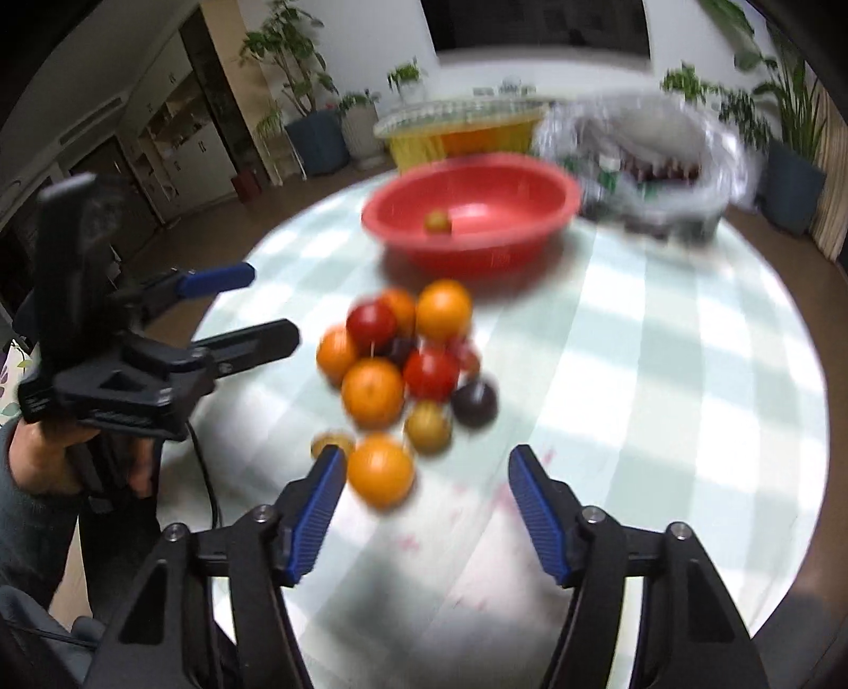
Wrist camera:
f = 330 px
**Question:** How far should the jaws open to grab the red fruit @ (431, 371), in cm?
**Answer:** 3.1

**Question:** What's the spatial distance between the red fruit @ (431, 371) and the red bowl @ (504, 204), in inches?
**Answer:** 9.2

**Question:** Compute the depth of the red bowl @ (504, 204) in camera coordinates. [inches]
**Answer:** 12.2

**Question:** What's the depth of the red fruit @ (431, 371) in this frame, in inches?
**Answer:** 7.2

